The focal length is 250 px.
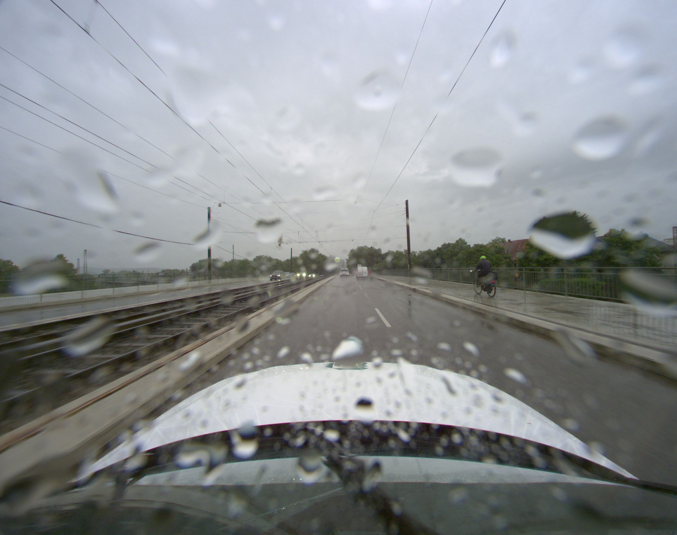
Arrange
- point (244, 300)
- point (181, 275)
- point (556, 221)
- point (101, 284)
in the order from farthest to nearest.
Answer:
point (556, 221), point (181, 275), point (101, 284), point (244, 300)

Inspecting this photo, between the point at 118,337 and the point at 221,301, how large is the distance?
578cm

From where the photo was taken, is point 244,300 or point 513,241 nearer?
point 244,300

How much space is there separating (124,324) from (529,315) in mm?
10620

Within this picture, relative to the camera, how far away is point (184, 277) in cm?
3195

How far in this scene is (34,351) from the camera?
455 cm

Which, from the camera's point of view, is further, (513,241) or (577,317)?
(513,241)

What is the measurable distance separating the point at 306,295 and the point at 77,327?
331 inches

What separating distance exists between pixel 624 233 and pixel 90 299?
3138 inches

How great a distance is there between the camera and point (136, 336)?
19.2 ft

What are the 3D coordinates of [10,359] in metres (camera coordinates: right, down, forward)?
(-5.48, 1.52, 4.17)

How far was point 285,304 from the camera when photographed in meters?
9.65

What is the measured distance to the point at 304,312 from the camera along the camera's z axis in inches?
341

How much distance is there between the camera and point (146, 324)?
7054 millimetres

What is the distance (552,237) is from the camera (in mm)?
54653

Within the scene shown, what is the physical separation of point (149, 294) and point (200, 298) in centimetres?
1041

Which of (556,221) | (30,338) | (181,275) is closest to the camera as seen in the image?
(30,338)

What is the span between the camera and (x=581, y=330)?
5.19 m

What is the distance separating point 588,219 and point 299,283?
286 feet

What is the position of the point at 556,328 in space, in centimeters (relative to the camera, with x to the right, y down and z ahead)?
(460, 133, 546)

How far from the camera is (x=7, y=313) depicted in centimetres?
1194

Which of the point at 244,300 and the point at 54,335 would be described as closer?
the point at 54,335

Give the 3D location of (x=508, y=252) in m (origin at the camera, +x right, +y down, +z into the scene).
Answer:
(43.23, -3.54, 66.36)
